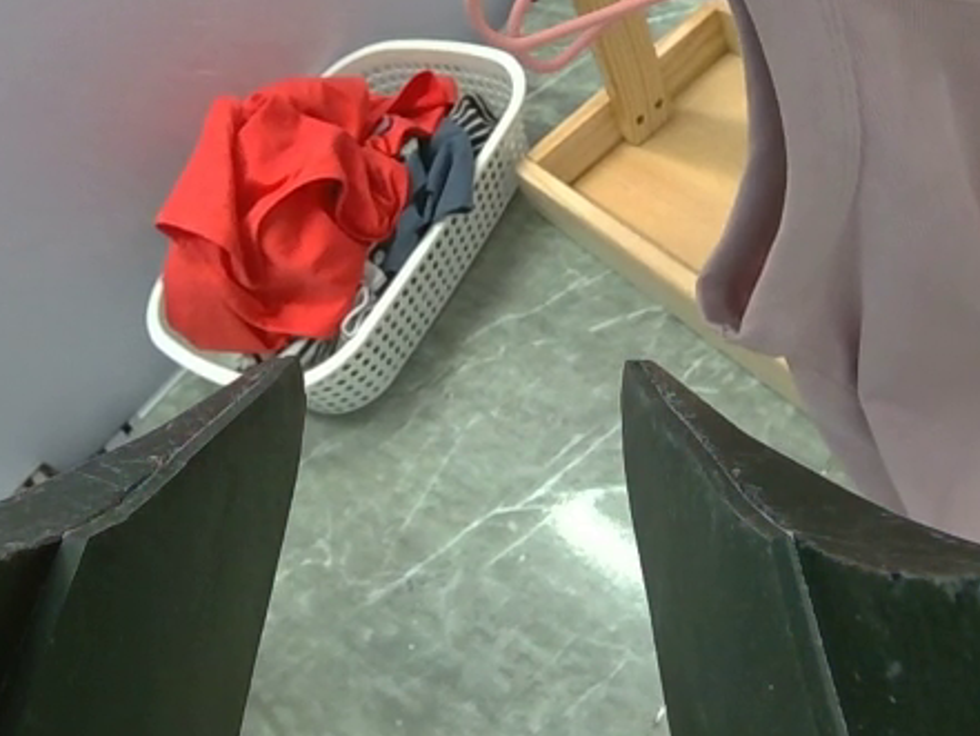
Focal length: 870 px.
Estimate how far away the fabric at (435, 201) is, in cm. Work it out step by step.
Physical size ≈ 4.8 cm
Edge pixels: (408, 195), (469, 209)
Apparent size = sqrt((469 - 408)^2 + (209 - 195)^2) = 63 px
Depth = focal length * physical size / apparent size = 870 * 4.8 / 63 = 66.3 cm
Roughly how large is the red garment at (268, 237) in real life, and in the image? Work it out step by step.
Physical size ≈ 23.3 cm
Edge pixels: (212, 350), (347, 79)
Apparent size = sqrt((347 - 212)^2 + (350 - 79)^2) = 303 px
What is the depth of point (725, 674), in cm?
8.2
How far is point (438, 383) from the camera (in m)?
0.674
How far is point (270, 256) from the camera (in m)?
0.601
